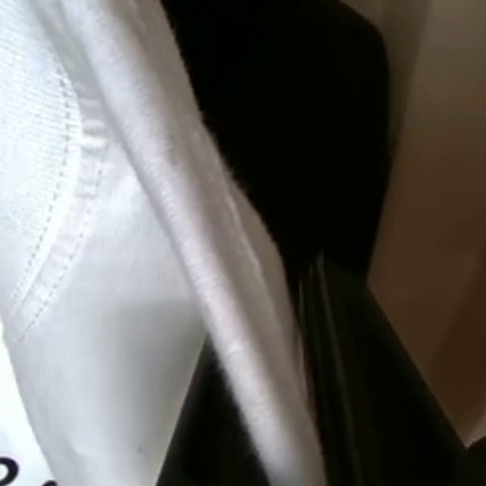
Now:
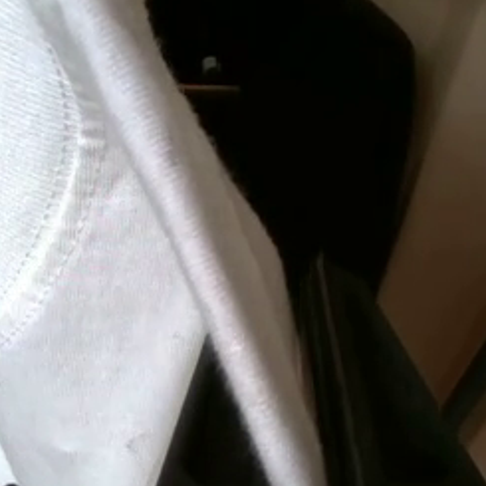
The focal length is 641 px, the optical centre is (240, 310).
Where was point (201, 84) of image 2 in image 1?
hidden
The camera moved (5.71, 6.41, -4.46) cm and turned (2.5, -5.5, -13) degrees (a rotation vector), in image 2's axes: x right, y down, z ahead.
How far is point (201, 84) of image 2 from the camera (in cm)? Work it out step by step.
In image 1: hidden, so can't triangulate
Depth by eye ≈ 56.1 cm
